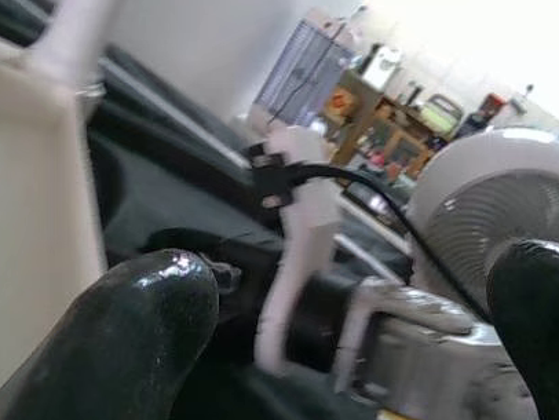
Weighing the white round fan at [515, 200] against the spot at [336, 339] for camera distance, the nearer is the spot at [336, 339].
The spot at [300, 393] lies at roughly 31 centimeters from the camera.
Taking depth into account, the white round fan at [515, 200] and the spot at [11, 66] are 57 centimeters apart.
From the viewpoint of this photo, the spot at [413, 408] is 24 centimeters away.
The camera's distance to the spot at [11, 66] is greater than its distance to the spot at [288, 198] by 7 centimeters.
